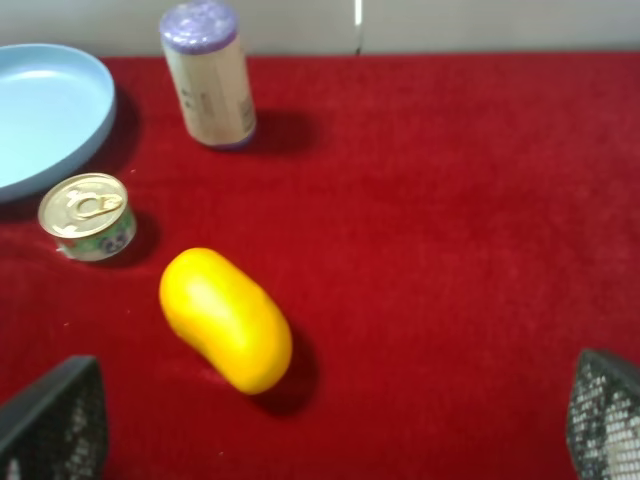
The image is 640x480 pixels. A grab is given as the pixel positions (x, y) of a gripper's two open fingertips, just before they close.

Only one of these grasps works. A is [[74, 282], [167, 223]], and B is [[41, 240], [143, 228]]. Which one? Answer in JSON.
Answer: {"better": "B", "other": "slips"}

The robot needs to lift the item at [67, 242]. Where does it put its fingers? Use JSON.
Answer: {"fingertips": [[39, 250], [146, 204]]}

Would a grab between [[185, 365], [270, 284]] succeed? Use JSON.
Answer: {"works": true}

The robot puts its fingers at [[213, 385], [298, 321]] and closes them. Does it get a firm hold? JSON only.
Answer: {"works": true}

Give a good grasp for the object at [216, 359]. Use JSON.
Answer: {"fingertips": [[184, 362], [270, 287]]}

